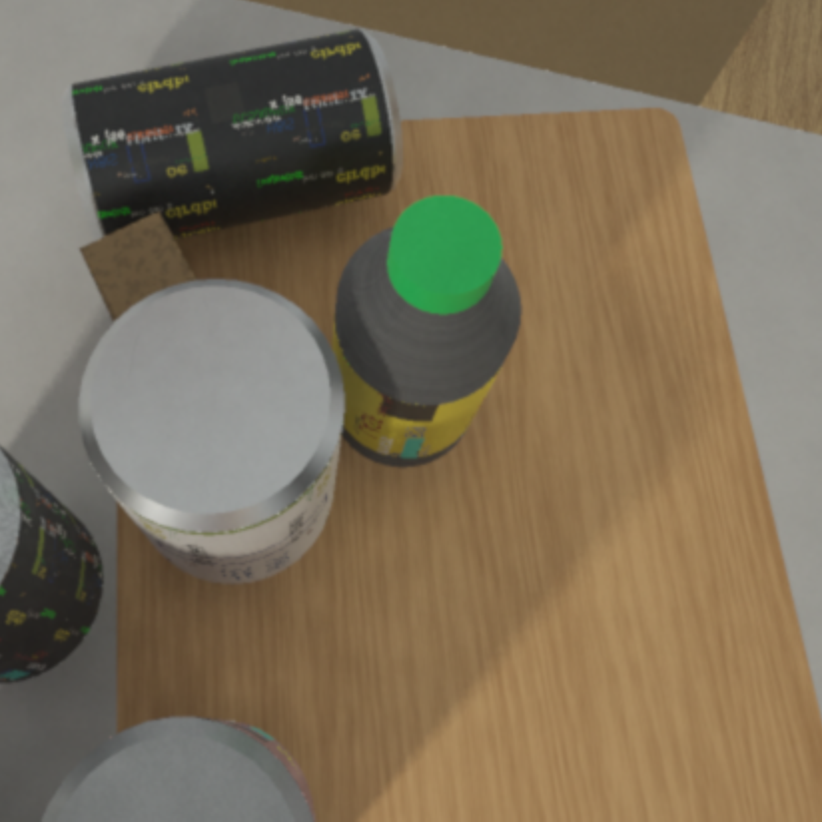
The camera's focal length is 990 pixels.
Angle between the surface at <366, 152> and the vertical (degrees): 33
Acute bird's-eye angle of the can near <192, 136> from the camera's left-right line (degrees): 16
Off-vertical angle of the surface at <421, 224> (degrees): 90
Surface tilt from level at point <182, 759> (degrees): 0
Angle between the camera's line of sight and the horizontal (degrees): 72
